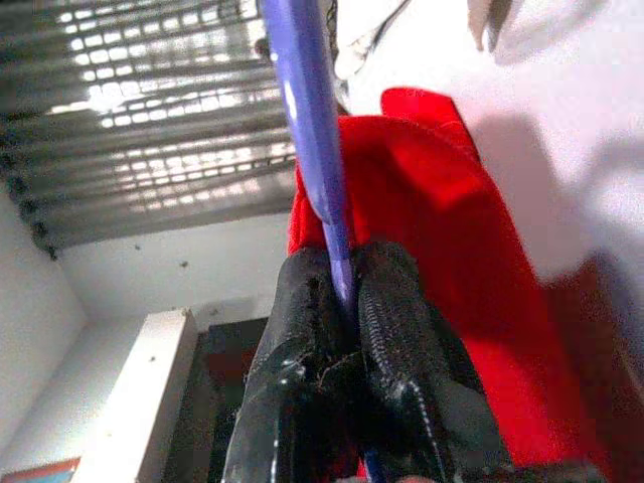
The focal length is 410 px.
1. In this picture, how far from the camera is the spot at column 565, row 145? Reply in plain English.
I'd say 144mm.
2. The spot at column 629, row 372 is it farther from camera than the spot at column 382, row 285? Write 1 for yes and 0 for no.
1
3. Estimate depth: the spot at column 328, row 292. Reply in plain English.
Maybe 74mm.
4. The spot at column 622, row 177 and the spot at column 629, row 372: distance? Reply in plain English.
Straight line: 60mm.
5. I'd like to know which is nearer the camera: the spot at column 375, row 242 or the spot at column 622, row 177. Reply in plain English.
Going with the spot at column 375, row 242.
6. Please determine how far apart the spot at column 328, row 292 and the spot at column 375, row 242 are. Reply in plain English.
That's roughly 18mm.
